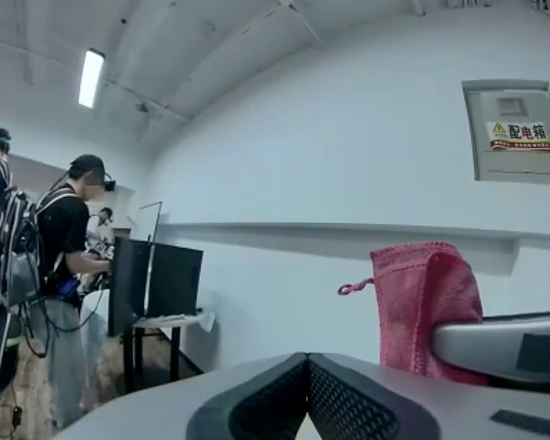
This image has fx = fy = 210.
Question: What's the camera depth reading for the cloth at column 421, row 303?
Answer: 0.105 m

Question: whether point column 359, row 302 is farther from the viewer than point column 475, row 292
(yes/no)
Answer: yes

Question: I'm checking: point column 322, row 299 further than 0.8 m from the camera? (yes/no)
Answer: yes

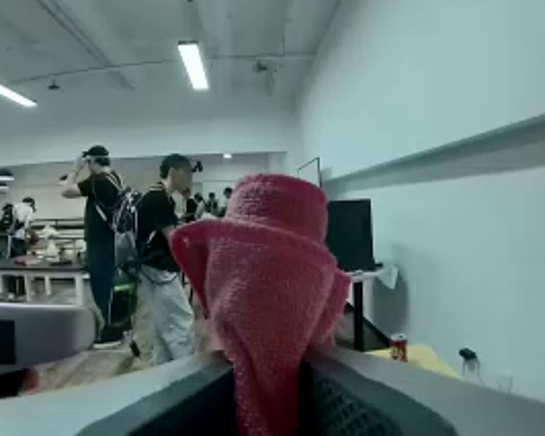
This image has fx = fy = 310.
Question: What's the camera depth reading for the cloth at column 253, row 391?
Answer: 0.091 m

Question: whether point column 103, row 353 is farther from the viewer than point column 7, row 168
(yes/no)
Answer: no

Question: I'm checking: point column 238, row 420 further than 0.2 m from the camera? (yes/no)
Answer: no

